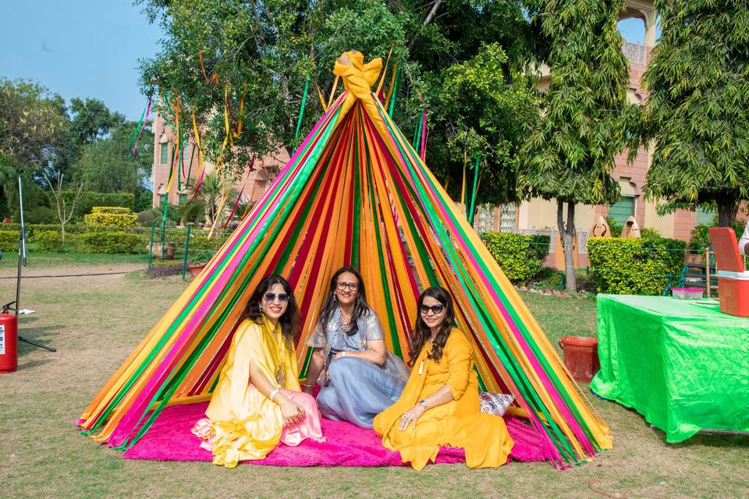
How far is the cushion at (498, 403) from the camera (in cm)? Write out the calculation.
Edges: (479, 395), (514, 400)
Real size ~ 23.1 cm
Size in pixels = sqrt((514 - 479)**2 + (400 - 395)**2) = 35 px
Focal length ~ 670 px
Distance from the camera = focal length * real size / size in pixels = 670 * 23.1 / 35 = 442.2 cm
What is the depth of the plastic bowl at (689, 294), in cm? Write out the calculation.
Edges: (671, 293), (703, 293)
Real size ~ 23.4 cm
Size in pixels = 703 - 671 = 32 px
Distance from the camera = focal length * real size / size in pixels = 670 * 23.4 / 32 = 489.9 cm
